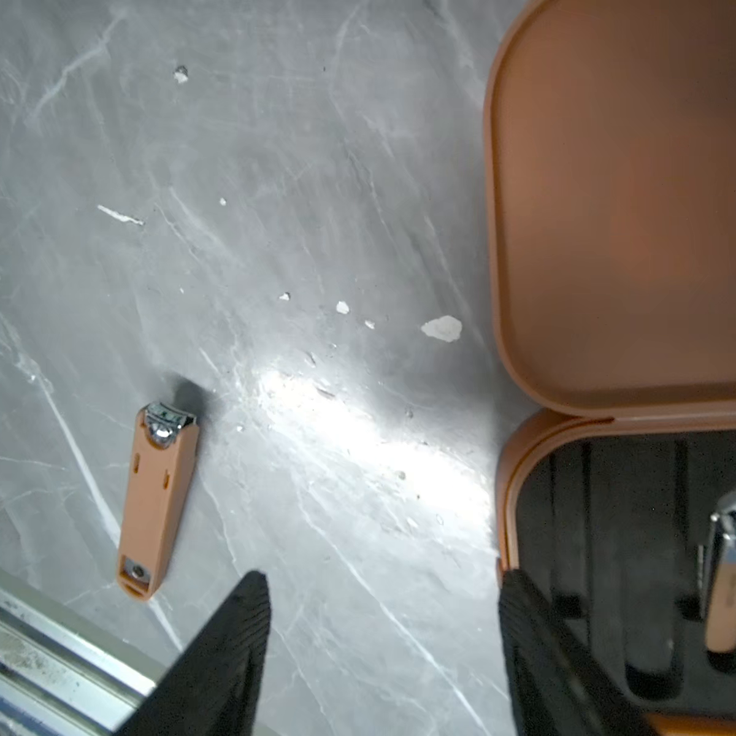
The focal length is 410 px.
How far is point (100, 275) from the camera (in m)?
0.160
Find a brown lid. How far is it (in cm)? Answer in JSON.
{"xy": [713, 144], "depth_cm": 11.0}
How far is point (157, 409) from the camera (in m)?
0.159
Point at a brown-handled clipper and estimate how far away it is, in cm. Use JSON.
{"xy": [165, 427], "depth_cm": 15.5}
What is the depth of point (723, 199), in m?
0.112
